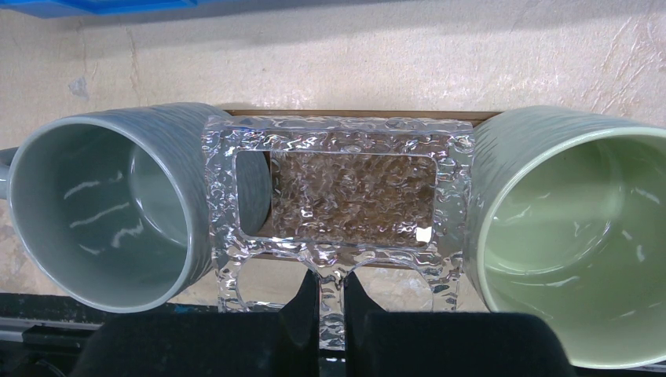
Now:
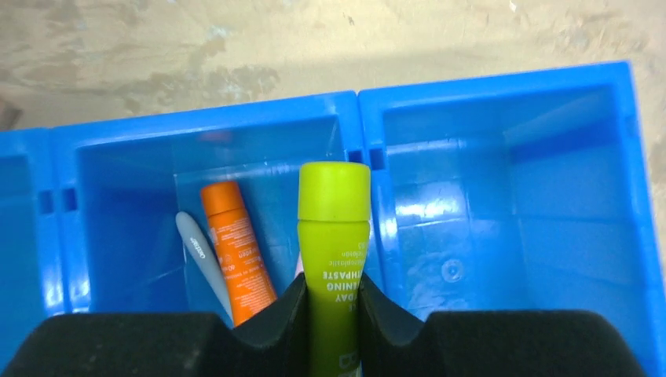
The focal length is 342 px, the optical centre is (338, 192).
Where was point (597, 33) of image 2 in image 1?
out of view
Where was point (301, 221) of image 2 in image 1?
out of view
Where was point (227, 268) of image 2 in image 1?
out of view
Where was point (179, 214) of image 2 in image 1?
out of view
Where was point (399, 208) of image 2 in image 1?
out of view
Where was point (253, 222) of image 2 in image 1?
out of view
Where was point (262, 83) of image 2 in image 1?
out of view
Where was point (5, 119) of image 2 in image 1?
out of view
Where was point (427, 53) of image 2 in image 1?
out of view
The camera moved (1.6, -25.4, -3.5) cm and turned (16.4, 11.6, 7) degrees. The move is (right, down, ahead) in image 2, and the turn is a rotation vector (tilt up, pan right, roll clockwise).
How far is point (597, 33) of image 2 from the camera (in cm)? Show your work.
Same point in image 1: out of view, so can't triangulate
Depth ≈ 30.3 cm
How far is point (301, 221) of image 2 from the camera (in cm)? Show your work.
Same point in image 1: out of view, so can't triangulate
Depth ≈ 12.8 cm
